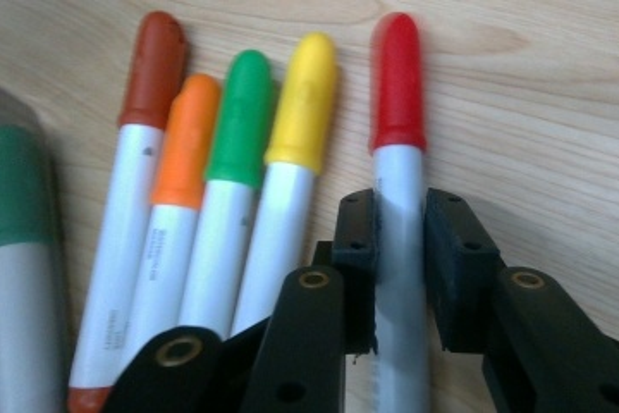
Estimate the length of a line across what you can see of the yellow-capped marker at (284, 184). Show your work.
True size ≈ 1.4 cm
Opposite edges: (265, 181), (312, 190)
Size in the image = √((312 − 265)² + (190 − 181)²) = 48 px
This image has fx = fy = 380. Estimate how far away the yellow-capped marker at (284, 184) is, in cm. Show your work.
Distance = focal length × true size / size in the image = 380 × 1.4 / 48 = 11.1 cm
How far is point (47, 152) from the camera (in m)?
0.140
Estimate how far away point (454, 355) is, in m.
0.101
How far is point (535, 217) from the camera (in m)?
0.109
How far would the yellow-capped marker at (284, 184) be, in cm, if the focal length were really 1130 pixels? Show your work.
Distance = focal length × true size / size in the image = 1130 × 1.4 / 48 = 33.0 cm
